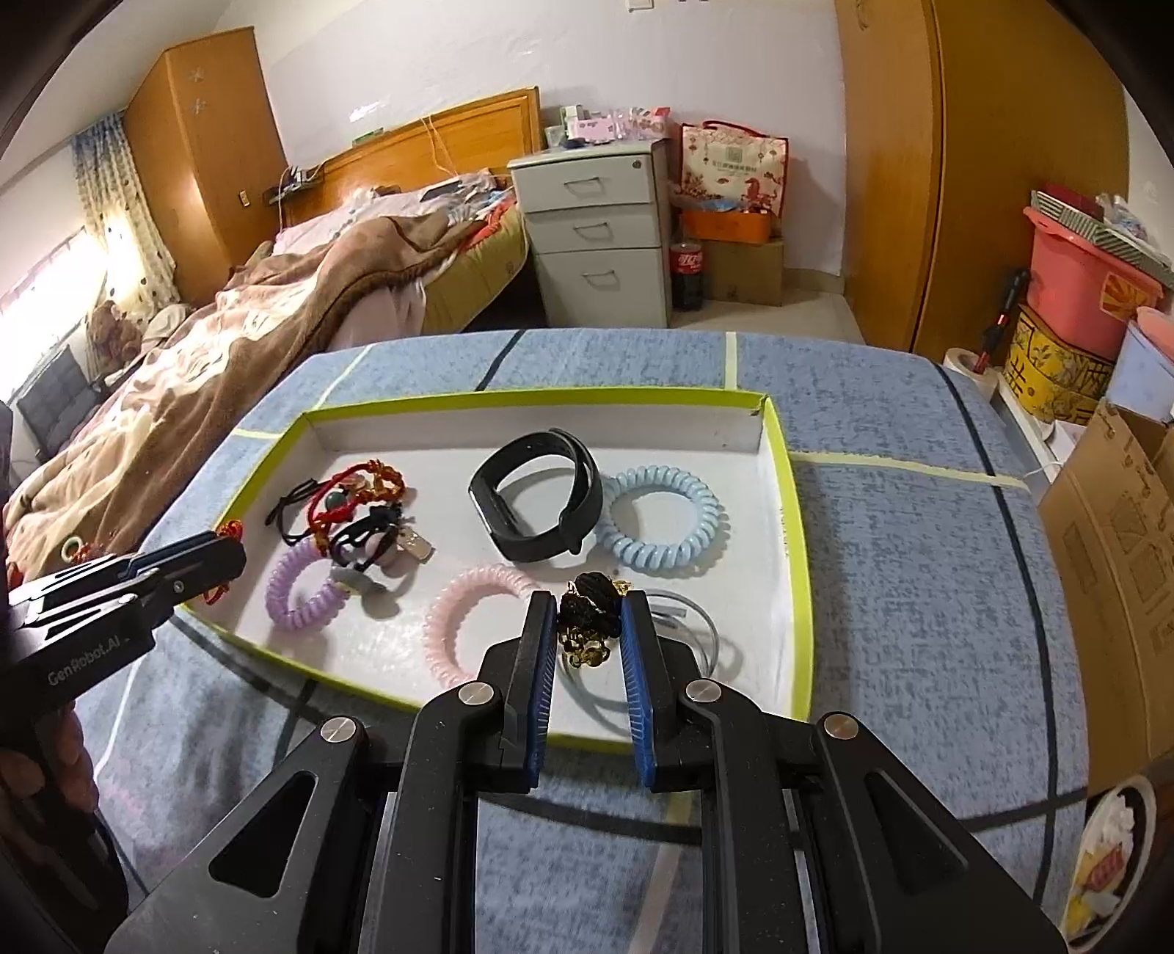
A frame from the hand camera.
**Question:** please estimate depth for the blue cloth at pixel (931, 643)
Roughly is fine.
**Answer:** The distance between the lens and the blue cloth at pixel (931, 643) is 13 cm.

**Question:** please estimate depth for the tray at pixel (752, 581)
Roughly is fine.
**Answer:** The distance between the lens and the tray at pixel (752, 581) is 16 cm.

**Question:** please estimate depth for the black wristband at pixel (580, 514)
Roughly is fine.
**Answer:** The distance between the lens and the black wristband at pixel (580, 514) is 17 cm.

